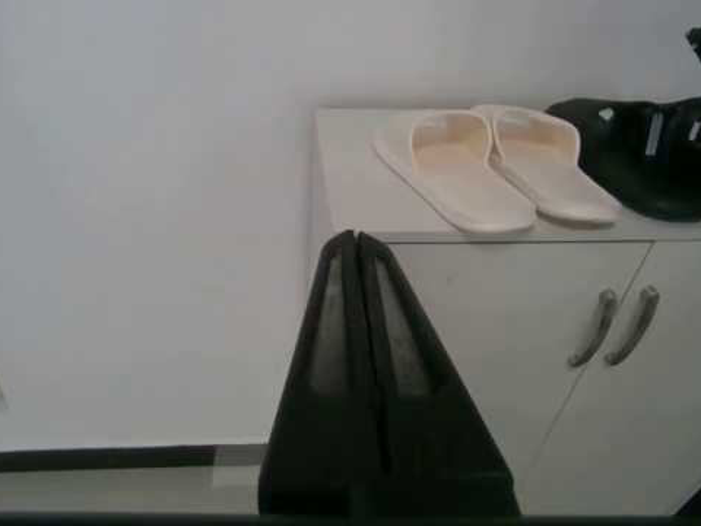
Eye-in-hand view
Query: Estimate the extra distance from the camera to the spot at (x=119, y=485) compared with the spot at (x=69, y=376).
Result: 0.109m
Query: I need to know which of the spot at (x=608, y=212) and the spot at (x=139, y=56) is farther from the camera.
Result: The spot at (x=139, y=56)
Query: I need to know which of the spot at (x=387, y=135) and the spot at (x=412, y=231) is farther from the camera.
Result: The spot at (x=387, y=135)
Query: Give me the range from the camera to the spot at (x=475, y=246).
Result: 0.322m
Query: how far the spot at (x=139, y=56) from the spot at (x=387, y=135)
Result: 0.265m
